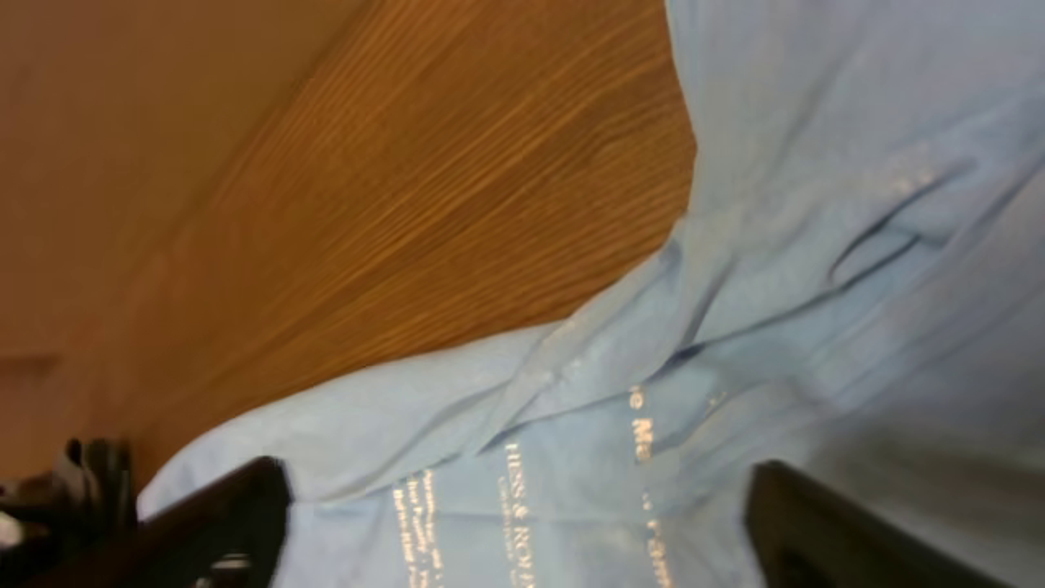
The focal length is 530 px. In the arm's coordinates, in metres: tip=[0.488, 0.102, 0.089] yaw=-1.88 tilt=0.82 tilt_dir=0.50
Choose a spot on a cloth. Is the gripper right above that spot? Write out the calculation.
Cloth: pixel (531, 458)
Spot straight below the gripper: (700, 426)
Offset right in the image ≈ -0.069 m
Offset up in the image ≈ -0.019 m
Image right, in the arm's axes = (cos(yaw), sin(yaw)) = (cos(-1.88), sin(-1.88)) = (-0.304, -0.953)
Image up, in the arm's axes = (-sin(yaw), cos(yaw)) = (0.953, -0.304)
Move = offset right · image right + offset up · image up = -0.069 · (-0.304, -0.953) + (-0.019) · (0.953, -0.304) = (0.003, 0.072) m
New position = tip + move = (0.488, 0.102) + (0.003, 0.072) = (0.491, 0.174) m
Length of the move = √(0.003² + 0.072²) = 0.072 m
Lined up (within 0.02 m)? 0.072 ≥ 0.02, so no
